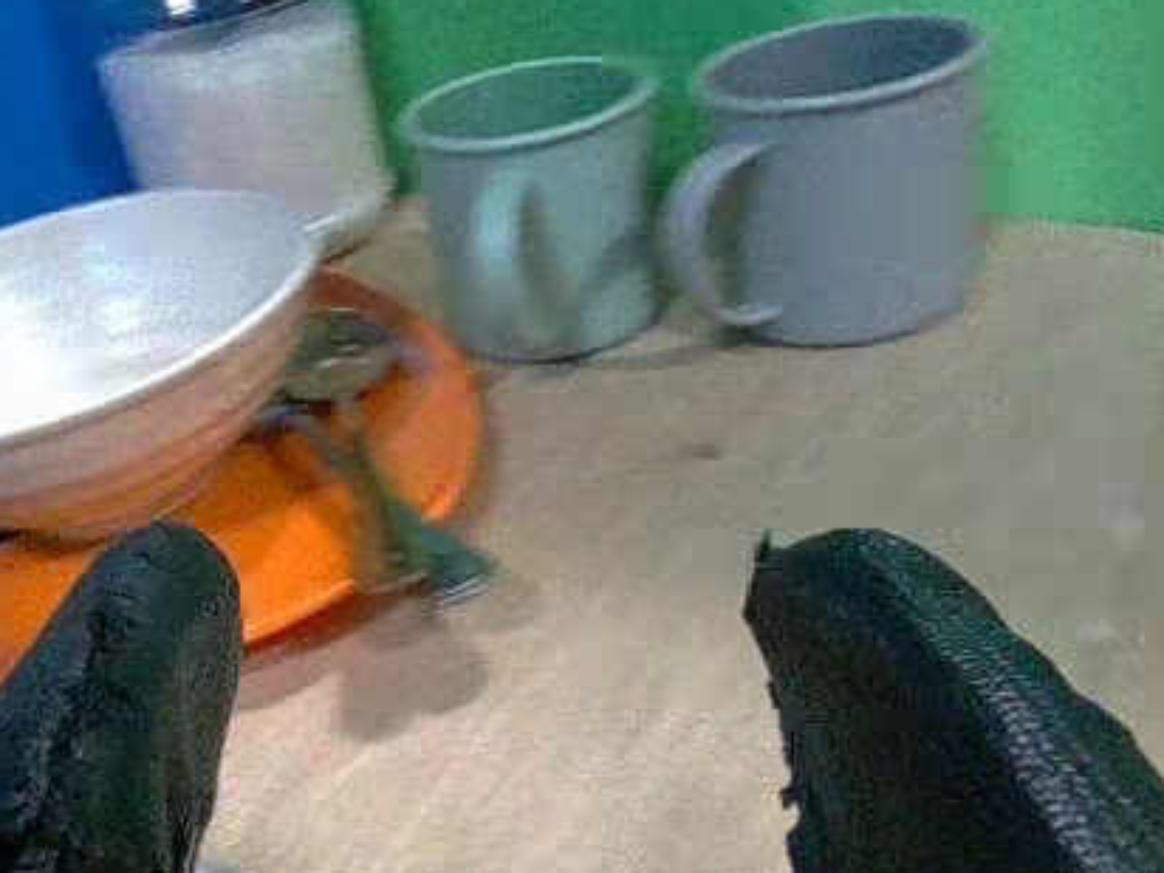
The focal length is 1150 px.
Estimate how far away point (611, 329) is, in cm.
38.2
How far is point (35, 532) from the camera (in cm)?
34.7
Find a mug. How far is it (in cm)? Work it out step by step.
Location: (846, 170)
Edges: (680, 173), (977, 183)
Apparent span = sqrt((977 - 680)^2 + (183 - 173)^2) = 297 px
Actual span ≈ 8.7 cm
Distance = focal length * actual span / apparent span = 1150 * 8.7 / 297 = 33.7 cm
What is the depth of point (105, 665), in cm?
7.6
